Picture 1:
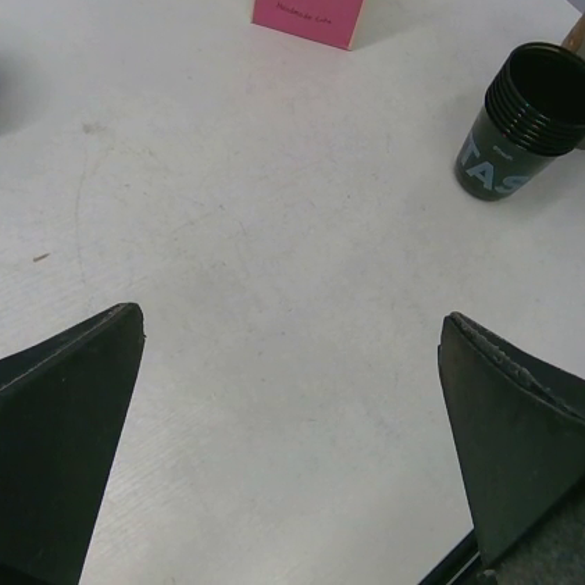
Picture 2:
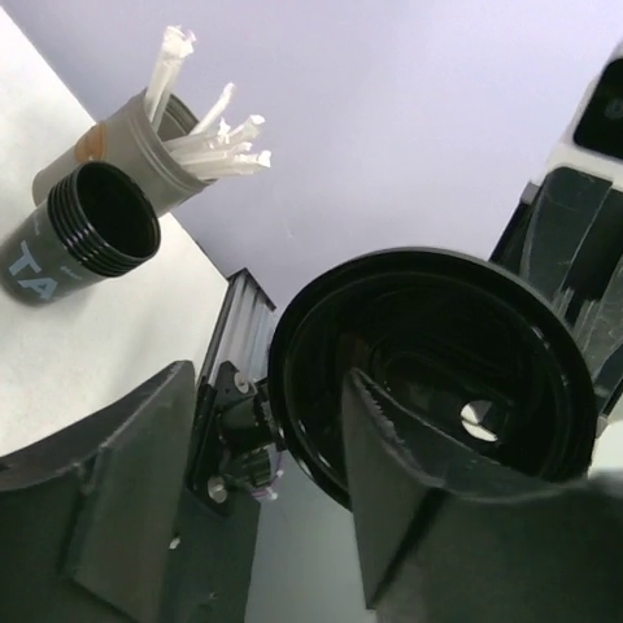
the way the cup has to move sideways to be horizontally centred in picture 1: left.
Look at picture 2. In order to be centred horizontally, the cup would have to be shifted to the right.
